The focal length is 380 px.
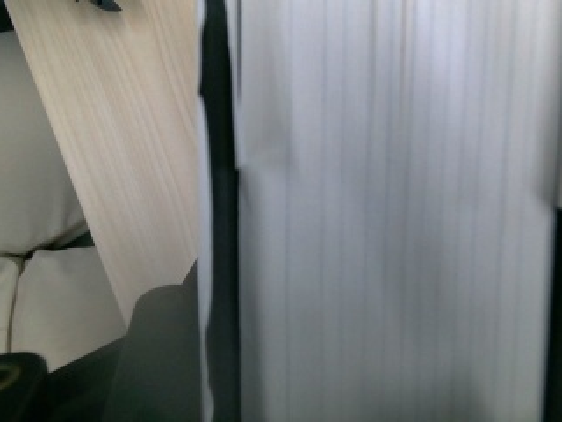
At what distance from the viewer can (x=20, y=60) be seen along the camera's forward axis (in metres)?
0.329

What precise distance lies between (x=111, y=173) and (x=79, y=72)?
2.59 inches

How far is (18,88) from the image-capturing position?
325 mm

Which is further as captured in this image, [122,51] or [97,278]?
[97,278]

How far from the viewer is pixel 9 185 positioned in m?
0.334

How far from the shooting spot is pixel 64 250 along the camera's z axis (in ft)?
1.281

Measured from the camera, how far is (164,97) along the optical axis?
0.248 metres

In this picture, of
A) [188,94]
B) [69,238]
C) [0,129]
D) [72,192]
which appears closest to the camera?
[188,94]

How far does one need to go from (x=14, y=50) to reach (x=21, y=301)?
0.212 meters

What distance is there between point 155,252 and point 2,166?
0.583ft

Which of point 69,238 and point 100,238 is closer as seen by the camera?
point 100,238

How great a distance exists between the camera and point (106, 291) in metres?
0.359

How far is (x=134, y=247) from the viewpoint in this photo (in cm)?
25.3

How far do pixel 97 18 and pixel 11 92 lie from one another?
0.433 feet

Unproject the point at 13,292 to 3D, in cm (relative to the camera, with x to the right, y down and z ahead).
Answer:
(-23.1, 7.1, 34.4)

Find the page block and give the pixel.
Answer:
(390,211)

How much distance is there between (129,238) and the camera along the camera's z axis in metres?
0.253

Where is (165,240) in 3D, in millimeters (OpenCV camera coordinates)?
(-74, 19, 252)
